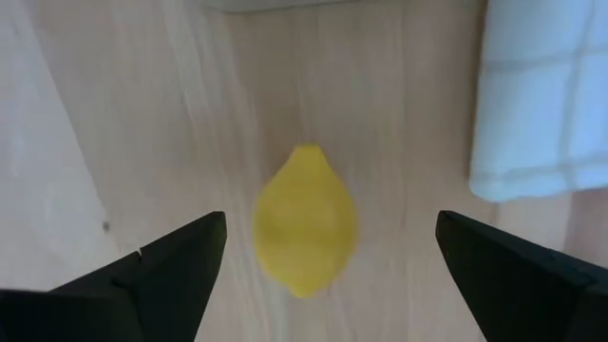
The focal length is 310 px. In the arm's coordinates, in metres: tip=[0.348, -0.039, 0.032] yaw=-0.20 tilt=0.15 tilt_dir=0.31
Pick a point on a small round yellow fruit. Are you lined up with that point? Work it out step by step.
Small round yellow fruit: at (304, 220)
Where the gripper would land: (330, 219)
Gap right in the picture ≈ -0.010 m
Gap up in the picture ≈ 0.000 m
Picture right, in the arm's axes = (cos(yaw), sin(yaw)) = (cos(-0.20), sin(-0.20)) = (0.980, -0.199)
Picture up, in the arm's axes = (-sin(yaw), cos(yaw)) = (0.199, 0.980)
Move = gap right · picture right + gap up · picture up = -0.010 · (0.980, -0.199) + 0.000 · (0.199, 0.980) = (-0.010, 0.002) m
Goal = tip + move = (0.348, -0.039) + (-0.010, 0.002) = (0.338, -0.037) m
Distance to move = √((-0.010)² + 0.002²) = 0.010 m
Lined up (within 0.02 m)? 0.010 < 0.02, so yes
